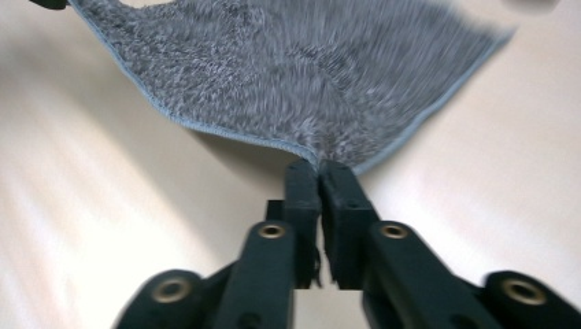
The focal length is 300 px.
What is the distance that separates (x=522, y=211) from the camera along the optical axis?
178 mm

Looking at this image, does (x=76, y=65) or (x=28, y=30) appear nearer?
(x=76, y=65)

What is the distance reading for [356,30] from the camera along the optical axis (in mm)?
269

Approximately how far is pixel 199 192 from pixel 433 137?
16.7 centimetres

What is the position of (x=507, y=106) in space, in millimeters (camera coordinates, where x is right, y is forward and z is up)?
(165, 224, 44)

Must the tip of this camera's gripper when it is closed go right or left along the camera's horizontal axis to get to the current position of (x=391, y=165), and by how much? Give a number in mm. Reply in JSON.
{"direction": "right", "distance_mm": 60}

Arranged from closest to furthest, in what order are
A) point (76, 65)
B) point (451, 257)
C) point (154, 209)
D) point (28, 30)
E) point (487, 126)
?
point (451, 257) → point (154, 209) → point (487, 126) → point (76, 65) → point (28, 30)

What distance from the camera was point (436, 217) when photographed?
180 mm

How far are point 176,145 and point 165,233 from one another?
68mm

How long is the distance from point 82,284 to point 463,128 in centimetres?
26.6

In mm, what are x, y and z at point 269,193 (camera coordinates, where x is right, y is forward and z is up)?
(-13, 194, -19)

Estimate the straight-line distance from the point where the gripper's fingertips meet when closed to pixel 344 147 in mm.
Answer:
93

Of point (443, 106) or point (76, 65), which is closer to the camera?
point (443, 106)

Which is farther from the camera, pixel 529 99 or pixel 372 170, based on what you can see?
pixel 529 99

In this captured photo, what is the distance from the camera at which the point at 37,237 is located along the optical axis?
0.611ft

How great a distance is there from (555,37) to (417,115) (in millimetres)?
166

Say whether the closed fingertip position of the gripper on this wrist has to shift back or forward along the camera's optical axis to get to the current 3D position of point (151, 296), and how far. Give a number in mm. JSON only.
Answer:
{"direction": "back", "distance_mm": 57}

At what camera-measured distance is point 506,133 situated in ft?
0.689

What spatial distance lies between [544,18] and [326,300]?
12.93 inches

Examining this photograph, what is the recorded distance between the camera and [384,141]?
20.7 cm

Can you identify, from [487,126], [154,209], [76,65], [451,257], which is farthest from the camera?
[76,65]

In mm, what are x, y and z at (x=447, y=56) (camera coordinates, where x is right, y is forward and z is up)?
(136, 256, 93)

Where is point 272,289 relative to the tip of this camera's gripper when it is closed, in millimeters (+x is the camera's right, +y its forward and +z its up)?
(-12, -59, -16)

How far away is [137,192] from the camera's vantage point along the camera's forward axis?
20.0cm

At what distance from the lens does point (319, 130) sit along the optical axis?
0.205 meters

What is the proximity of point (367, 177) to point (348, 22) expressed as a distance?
15.9 cm

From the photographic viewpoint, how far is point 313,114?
0.215 metres
